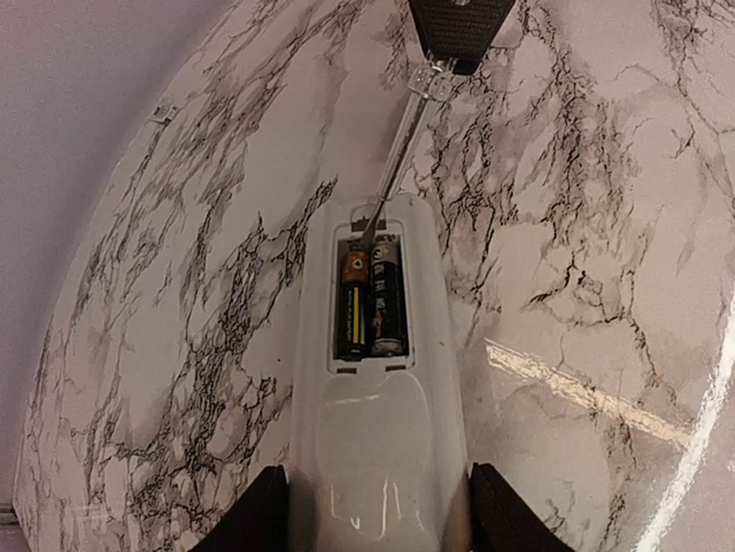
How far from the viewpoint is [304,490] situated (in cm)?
8.8

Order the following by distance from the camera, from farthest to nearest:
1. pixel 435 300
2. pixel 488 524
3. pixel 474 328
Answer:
pixel 474 328 > pixel 435 300 > pixel 488 524

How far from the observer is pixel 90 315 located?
309mm

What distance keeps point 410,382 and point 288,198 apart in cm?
17.4

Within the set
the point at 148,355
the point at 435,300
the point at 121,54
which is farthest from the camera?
the point at 121,54

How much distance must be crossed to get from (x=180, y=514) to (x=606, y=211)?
0.307m

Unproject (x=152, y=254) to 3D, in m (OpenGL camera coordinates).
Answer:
(-0.185, 0.024, -0.286)

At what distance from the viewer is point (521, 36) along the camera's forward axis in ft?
0.683

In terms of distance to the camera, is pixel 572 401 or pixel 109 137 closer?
pixel 572 401

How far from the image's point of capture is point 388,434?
3.61 inches

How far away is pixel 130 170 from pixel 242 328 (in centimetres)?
27.1

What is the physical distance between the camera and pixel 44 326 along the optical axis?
14.28 inches

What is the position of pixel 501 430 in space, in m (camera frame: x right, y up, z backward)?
(0.055, -0.063, -0.154)

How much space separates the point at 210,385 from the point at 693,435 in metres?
0.260

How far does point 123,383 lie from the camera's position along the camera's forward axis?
0.260m

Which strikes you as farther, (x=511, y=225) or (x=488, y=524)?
(x=511, y=225)

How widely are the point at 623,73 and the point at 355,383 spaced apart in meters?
0.227

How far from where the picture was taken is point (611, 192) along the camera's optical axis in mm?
162

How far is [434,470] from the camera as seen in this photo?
86 millimetres

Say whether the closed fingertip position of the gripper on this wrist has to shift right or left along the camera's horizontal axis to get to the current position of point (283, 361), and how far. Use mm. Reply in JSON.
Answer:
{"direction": "left", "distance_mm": 51}

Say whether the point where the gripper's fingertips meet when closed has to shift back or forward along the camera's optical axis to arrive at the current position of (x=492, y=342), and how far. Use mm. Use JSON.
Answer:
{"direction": "forward", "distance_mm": 74}

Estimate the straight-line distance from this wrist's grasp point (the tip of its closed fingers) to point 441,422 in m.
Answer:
0.024

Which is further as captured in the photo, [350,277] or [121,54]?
[121,54]

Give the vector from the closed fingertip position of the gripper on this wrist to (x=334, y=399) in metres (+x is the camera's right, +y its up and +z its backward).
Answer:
(-0.011, 0.023, -0.005)

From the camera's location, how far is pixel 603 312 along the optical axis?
0.150 m

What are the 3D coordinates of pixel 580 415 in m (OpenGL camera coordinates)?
(0.087, -0.055, -0.142)

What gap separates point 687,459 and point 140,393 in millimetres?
335
